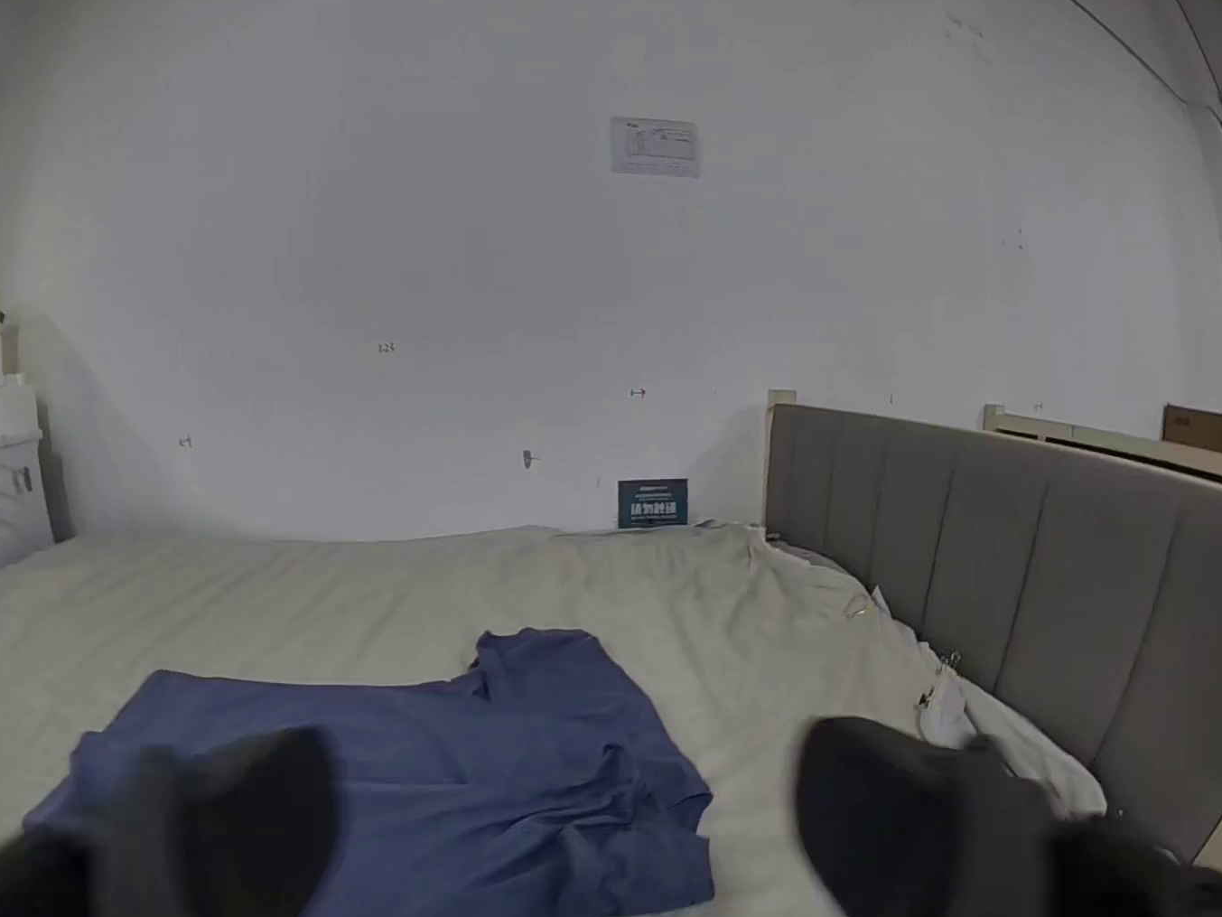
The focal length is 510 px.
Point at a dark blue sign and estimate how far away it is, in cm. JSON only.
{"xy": [642, 500], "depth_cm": 127.4}
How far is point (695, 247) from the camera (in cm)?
115.4
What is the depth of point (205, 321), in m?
1.109
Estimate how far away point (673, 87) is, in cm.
105.4
